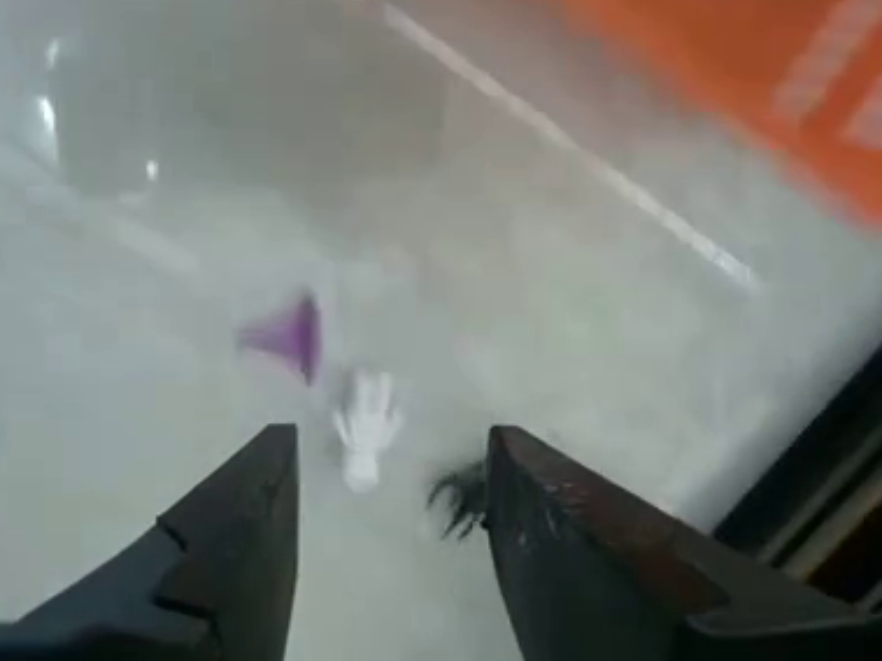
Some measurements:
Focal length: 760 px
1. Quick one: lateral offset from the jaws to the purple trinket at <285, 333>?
2.6 centimeters to the left, approximately.
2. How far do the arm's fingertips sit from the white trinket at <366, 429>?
About 12.2 centimeters from the white trinket at <366, 429>.
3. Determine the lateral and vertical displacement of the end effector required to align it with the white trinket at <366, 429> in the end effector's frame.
Go 0.2 centimeters to the left and 5.1 centimeters down.
